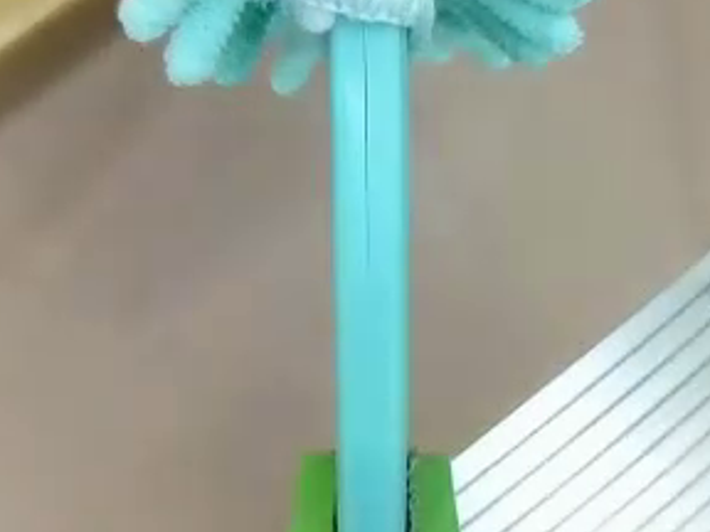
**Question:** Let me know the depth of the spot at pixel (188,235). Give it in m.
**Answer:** Somewhere near 0.644 m.

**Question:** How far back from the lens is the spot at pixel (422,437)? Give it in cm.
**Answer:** Around 66.6 cm.

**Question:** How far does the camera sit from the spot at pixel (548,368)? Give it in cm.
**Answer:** That's 67.9 cm.

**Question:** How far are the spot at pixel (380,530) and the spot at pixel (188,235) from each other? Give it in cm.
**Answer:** Straight line: 54.3 cm.

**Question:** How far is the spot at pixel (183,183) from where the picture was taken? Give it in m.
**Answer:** Around 0.643 m.

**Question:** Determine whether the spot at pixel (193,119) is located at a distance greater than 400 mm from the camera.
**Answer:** Yes

